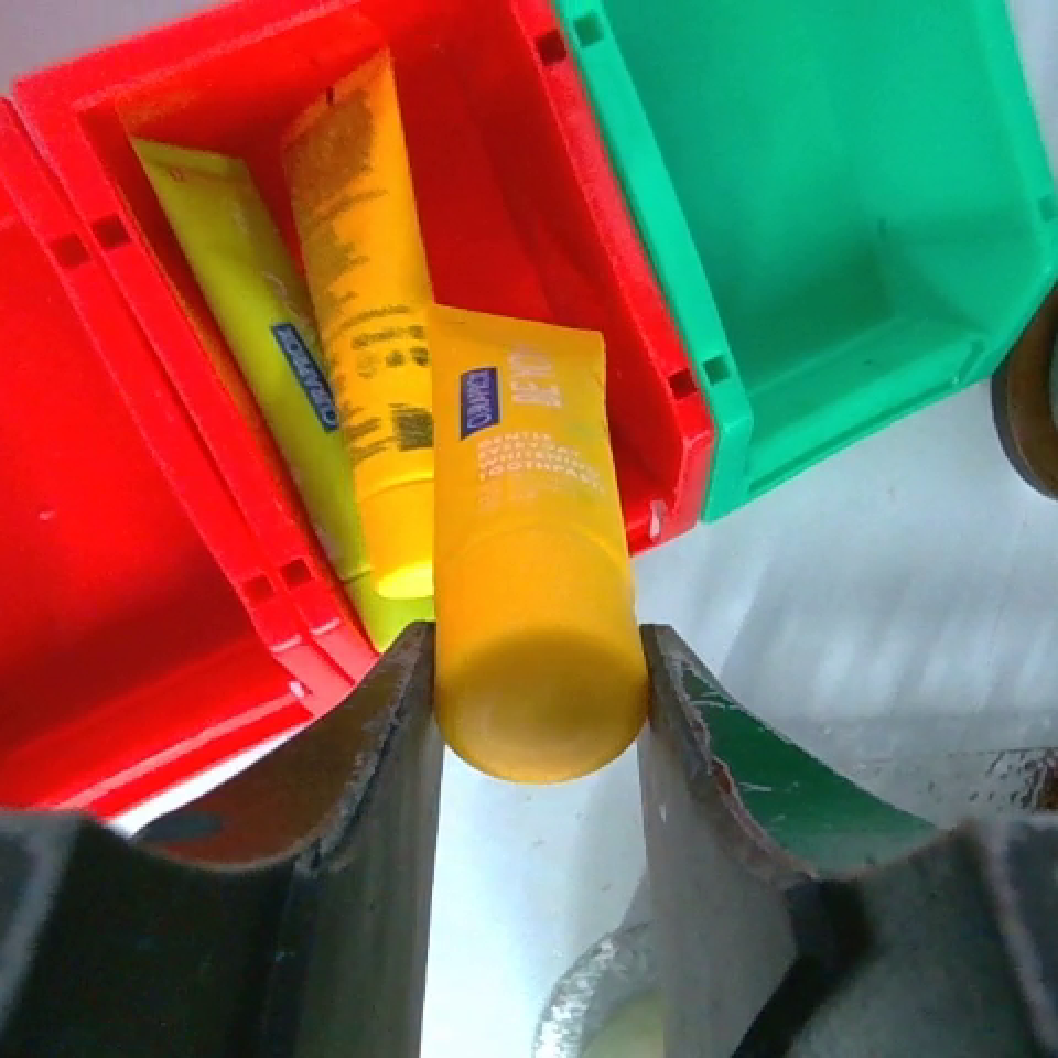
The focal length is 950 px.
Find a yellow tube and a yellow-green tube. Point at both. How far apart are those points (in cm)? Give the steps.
Yellow tube: pixel (538, 693), depth ≈ 12.7 cm
Yellow-green tube: pixel (254, 292), depth ≈ 25.1 cm
Difference across the image ≈ 11.6 cm
Depth difference = 25.1 − 12.7 = 12.4 cm
Straight-line distance = √(difference across the image² + depth difference²) = √(11.6² + 12.4²) = 17.0 cm
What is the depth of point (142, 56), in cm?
20.8
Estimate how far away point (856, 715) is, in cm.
38.5
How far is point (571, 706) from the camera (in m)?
0.128
